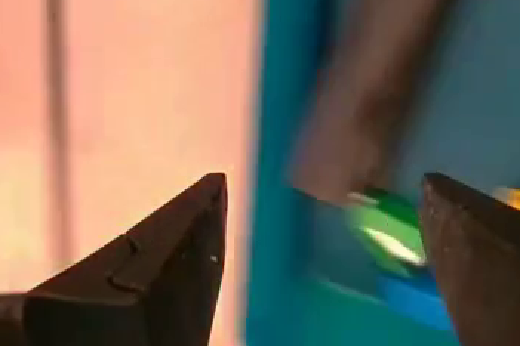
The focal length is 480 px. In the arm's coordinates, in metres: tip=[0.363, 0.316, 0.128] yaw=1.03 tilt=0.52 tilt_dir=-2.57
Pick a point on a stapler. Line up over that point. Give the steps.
Stapler: at (397, 55)
Where the gripper would land: (422, 113)
Error right in the picture ≈ 0.000 m
Error up in the picture ≈ 0.028 m
Picture right, in the arm's axes = (cos(yaw), sin(yaw)) = (cos(1.03), sin(1.03)) = (0.515, 0.857)
Picture up, in the arm's axes = (-sin(yaw), cos(yaw)) = (-0.857, 0.515)
Move = error right × picture right + error up × picture up = 0.000 × (0.515, 0.857) + 0.028 × (-0.857, 0.515) = (-0.024, 0.014) m
Goal = tip + move = (0.363, 0.316) + (-0.024, 0.014) = (0.339, 0.330) m
Length of the move = √((-0.024)² + 0.014²) = 0.028 m
Already lined up (within 0.02 m)? 0.028 ≥ 0.02, so no
